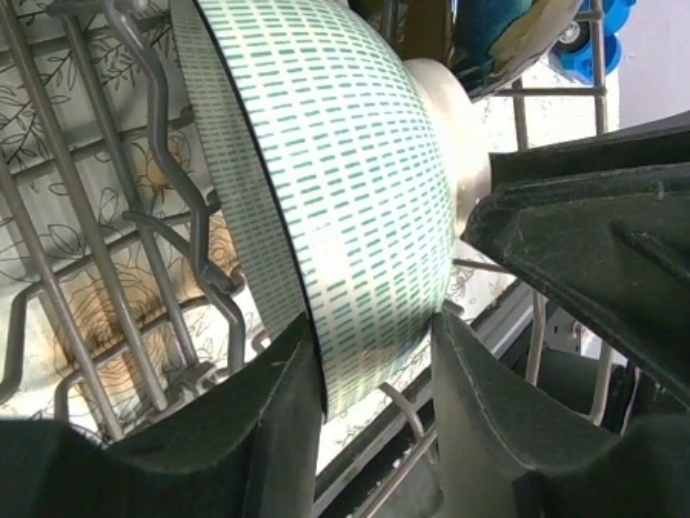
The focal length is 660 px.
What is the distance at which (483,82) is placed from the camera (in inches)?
6.97

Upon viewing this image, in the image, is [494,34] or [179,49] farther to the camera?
[179,49]

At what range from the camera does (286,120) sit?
12.4 centimetres

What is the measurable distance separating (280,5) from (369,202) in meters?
0.047

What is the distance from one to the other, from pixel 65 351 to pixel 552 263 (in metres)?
0.137

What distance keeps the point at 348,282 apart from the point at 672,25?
576 mm

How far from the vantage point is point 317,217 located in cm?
12.3

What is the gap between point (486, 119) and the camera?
1.212 feet

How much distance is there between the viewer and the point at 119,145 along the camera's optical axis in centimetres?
19.0

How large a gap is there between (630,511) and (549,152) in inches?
5.90

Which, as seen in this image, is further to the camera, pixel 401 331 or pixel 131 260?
pixel 131 260

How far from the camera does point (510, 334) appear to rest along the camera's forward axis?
41.9 cm

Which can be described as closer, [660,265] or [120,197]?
[660,265]

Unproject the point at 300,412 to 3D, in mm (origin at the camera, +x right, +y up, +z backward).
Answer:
(-7, -25, -109)

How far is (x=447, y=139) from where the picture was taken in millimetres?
155

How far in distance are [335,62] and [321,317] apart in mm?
52

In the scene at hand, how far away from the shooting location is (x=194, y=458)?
67 millimetres

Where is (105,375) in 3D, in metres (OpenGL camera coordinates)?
(-0.072, -0.035, -0.205)

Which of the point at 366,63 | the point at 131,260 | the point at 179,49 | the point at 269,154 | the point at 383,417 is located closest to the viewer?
the point at 269,154

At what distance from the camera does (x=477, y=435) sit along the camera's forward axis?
0.083m

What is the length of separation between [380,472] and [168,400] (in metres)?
0.148

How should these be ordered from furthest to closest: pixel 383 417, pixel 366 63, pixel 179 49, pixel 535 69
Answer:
pixel 535 69
pixel 383 417
pixel 179 49
pixel 366 63

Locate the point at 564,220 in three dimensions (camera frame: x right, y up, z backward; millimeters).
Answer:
(52, 9, -152)
